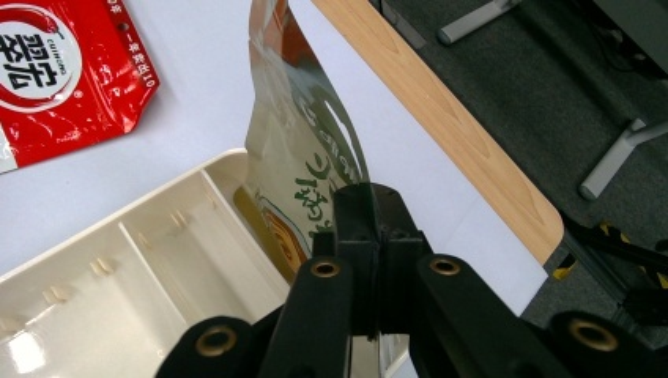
Prompt: How much distance separates the camera from the spot at (583, 159)?
Response: 132.2 cm

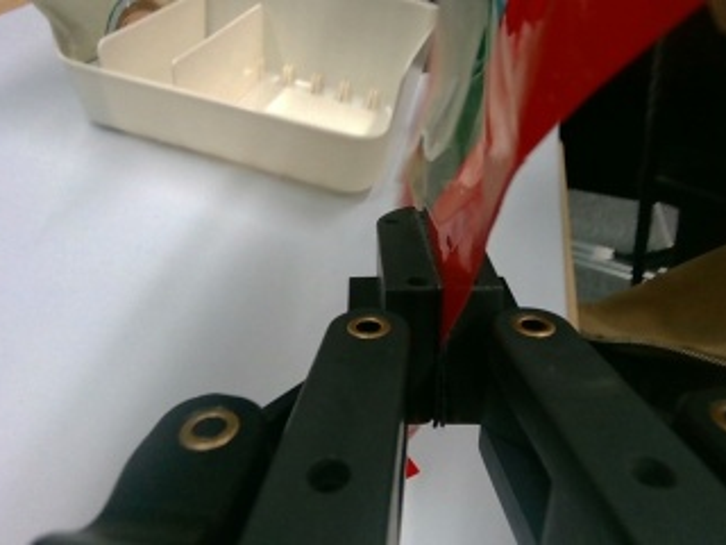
Prompt: How much distance separates the camera from the cream divided tray @ (259, 94)?
Response: 40.9 cm

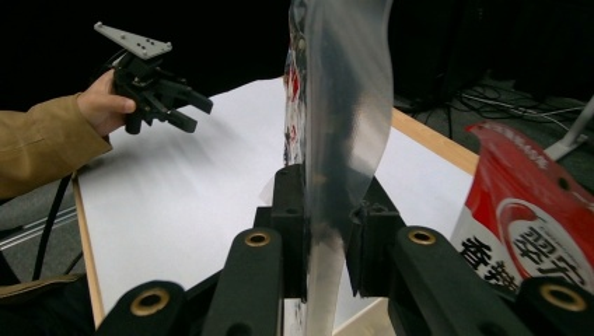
Prompt: How much distance separates the camera from the spot at (203, 237)?
Response: 39.9 cm

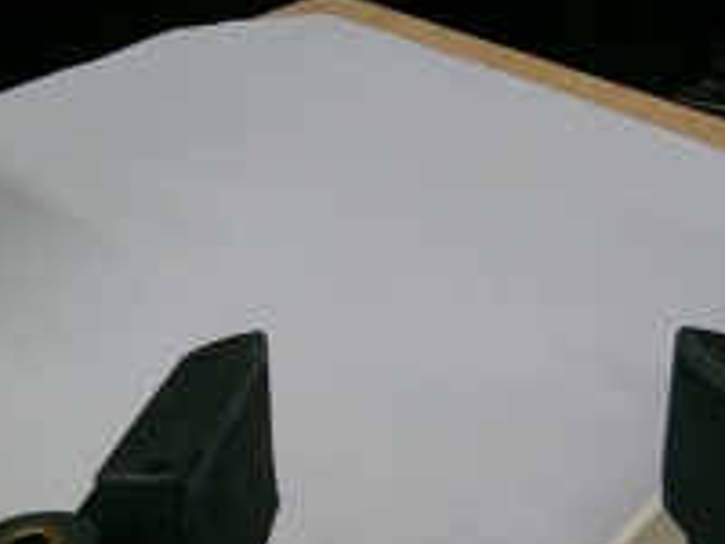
Prompt: How much distance separates the camera from the spot at (396, 85)?
Response: 56.5 cm

